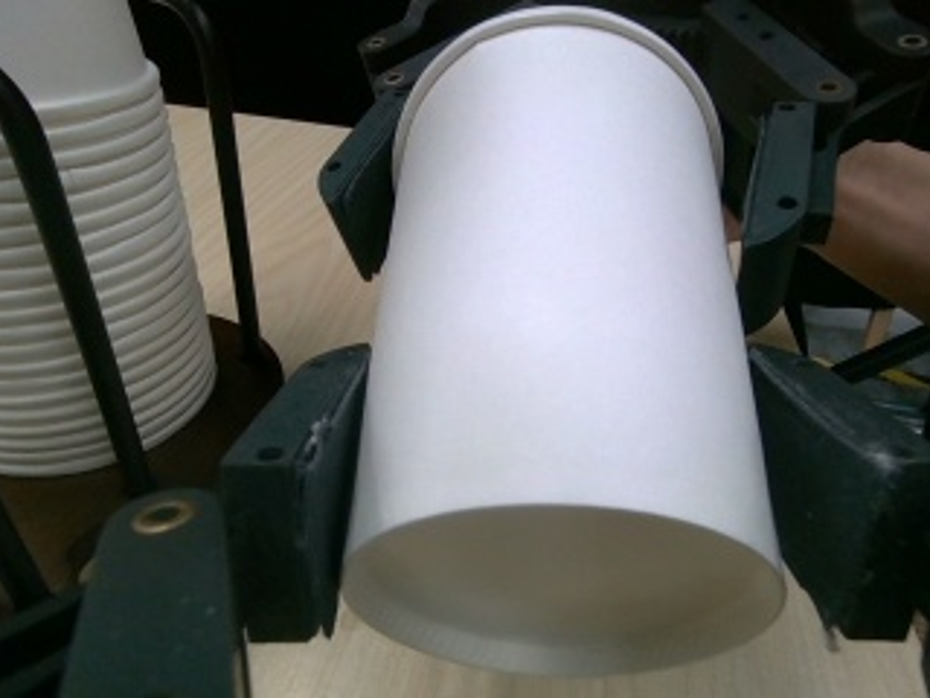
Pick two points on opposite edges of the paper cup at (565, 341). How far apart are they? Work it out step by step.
True size ≈ 4.7 cm
Endpoints: (373, 341), (742, 341)
Size in the image = 742 − 373 = 369 px
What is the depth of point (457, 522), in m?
0.063
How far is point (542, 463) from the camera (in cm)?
6.1
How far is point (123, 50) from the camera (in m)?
0.148
